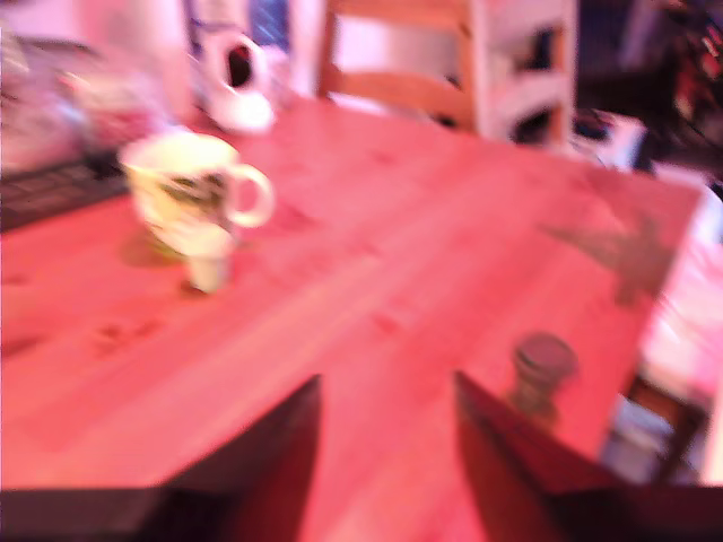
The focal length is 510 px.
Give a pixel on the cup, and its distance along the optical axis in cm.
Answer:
[185, 192], 39.3 cm

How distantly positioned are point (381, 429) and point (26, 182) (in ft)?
1.270

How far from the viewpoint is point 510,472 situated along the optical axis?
0.085 metres

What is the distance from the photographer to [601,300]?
392 mm

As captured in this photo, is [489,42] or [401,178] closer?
[401,178]

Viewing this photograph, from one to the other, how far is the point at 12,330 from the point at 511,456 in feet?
1.162

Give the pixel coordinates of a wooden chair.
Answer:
[452, 63]

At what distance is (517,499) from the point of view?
0.082m

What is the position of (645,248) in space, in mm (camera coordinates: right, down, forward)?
(253, -24, 462)

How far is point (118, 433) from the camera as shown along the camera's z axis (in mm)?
272

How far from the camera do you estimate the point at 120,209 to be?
472 millimetres

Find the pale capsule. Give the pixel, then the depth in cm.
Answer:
(210, 267), 38.1 cm

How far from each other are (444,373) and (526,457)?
0.785 feet

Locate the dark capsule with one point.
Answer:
(543, 368)

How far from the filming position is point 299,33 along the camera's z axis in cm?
93.6

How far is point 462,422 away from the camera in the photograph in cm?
11.2

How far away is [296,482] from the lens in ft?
0.333

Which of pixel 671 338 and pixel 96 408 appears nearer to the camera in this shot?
pixel 96 408

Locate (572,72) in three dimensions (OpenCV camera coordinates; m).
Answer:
(0.391, -0.383, 0.967)

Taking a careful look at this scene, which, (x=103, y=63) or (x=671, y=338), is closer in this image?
(x=103, y=63)

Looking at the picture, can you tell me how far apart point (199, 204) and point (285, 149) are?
0.235 meters
